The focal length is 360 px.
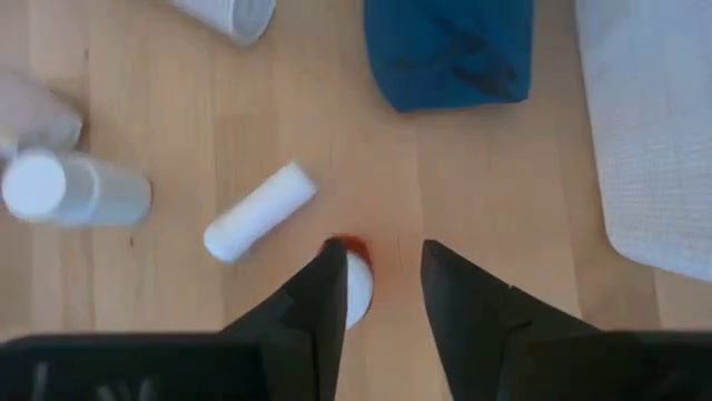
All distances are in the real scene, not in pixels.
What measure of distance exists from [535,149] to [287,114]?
16.8 centimetres

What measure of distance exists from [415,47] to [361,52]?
59mm

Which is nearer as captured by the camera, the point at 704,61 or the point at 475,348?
the point at 475,348

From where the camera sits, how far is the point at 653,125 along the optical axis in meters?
0.178

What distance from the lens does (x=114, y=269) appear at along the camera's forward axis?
24.9 cm

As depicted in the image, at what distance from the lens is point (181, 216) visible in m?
0.248

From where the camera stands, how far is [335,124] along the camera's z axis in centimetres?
24.6

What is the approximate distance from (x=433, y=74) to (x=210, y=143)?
156mm

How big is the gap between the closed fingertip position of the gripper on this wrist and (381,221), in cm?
13.0

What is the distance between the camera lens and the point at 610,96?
211 mm

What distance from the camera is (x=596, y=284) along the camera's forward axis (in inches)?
8.83

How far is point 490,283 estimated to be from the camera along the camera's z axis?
0.076 metres

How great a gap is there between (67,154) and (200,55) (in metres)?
0.120

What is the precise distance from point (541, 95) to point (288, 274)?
0.206 m

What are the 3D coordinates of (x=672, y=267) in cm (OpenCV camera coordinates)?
(15.9, 3.3, 17.7)

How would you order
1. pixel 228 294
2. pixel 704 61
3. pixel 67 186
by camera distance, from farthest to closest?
1. pixel 228 294
2. pixel 67 186
3. pixel 704 61

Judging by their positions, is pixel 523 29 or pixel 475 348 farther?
pixel 523 29

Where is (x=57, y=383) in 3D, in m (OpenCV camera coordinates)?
(-0.029, 0.018, 0.035)

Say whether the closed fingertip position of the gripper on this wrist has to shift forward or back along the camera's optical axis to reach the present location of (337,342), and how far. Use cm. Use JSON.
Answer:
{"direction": "back", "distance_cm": 2.9}

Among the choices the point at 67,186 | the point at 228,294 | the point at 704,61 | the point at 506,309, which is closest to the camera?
the point at 506,309

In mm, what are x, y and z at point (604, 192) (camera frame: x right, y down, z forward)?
(158, -6, 226)

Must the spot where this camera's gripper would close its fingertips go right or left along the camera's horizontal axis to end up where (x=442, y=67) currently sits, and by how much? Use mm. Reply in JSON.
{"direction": "right", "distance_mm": 40}

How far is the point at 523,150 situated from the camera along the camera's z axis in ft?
0.772

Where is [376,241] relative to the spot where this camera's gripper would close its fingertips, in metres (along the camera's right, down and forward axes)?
(0.004, 0.008, 0.128)

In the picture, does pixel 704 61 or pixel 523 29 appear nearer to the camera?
pixel 704 61

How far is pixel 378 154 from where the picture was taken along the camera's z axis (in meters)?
0.242

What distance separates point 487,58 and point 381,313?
0.167 metres
